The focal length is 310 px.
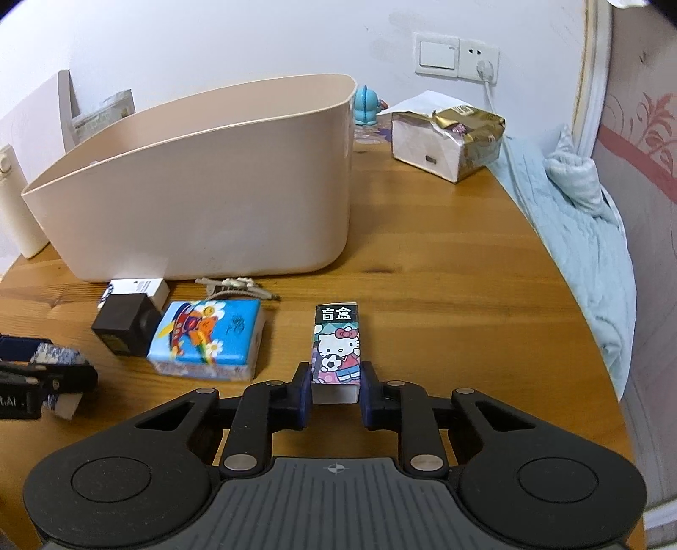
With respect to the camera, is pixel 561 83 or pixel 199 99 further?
pixel 561 83

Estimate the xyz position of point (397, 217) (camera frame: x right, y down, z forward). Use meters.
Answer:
(0.054, -0.072, 0.276)

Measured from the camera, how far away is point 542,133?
1.731 feet

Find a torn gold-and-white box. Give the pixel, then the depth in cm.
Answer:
(449, 139), 29.4 cm

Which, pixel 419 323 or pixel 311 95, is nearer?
pixel 419 323

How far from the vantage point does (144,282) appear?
214mm

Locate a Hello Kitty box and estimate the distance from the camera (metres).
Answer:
[337, 347], 0.140 metres

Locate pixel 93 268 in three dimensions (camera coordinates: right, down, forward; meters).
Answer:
(-0.211, -0.025, 0.212)

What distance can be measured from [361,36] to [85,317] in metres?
0.605

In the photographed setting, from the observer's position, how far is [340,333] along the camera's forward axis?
14.6 cm

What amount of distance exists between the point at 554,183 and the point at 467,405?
54.7 cm

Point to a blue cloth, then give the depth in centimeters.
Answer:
(584, 237), 36.8 centimeters

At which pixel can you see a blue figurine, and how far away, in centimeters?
(366, 105), 45.0 centimeters

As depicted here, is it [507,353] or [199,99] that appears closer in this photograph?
[507,353]

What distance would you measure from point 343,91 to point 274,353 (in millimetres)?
246

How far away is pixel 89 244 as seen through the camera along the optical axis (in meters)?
0.190

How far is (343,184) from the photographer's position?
187 millimetres

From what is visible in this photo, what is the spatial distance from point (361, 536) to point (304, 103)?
0.352m

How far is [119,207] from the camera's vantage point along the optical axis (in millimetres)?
163

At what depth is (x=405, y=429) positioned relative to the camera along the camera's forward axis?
7.0 centimetres

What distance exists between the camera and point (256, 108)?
0.294 meters
